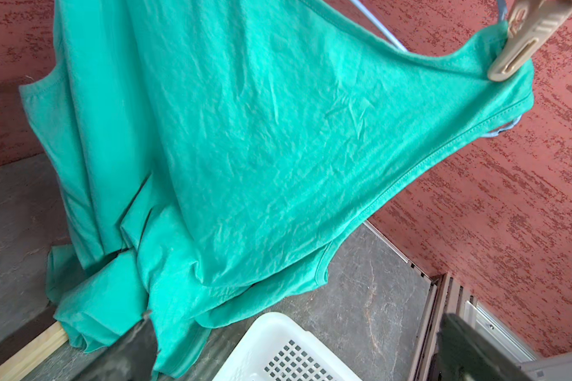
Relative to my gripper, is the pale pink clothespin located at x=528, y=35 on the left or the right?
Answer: right
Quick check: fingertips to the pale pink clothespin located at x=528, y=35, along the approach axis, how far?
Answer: 11.7 centimetres
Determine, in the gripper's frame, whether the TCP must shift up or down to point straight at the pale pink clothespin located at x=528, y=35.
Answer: up
